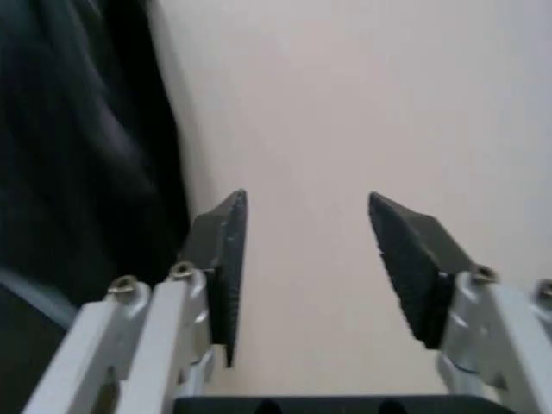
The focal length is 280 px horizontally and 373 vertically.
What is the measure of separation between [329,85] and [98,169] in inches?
11.41

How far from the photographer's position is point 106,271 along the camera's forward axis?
36.6 centimetres

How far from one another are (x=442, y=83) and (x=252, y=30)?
0.751 feet

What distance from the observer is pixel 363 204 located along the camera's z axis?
352 millimetres

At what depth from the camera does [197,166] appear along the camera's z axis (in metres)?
0.36

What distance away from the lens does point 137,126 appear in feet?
1.04

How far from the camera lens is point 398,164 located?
34.3 cm

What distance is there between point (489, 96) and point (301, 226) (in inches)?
9.78

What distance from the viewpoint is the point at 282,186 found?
0.36m

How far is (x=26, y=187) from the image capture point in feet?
1.10

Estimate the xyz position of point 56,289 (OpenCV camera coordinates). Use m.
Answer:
(-0.285, 0.079, 0.366)

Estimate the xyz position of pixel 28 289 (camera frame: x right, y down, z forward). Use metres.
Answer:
(-0.304, 0.074, 0.345)

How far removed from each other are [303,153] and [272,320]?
0.562 feet

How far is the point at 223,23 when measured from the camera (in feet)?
1.10

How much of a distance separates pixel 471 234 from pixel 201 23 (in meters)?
0.39

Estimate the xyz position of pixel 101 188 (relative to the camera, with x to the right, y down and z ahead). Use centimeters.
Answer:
(-21.3, -2.0, 34.5)

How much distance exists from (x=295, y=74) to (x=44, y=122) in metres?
0.31

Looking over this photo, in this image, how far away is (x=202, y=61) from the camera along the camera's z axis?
34.4cm
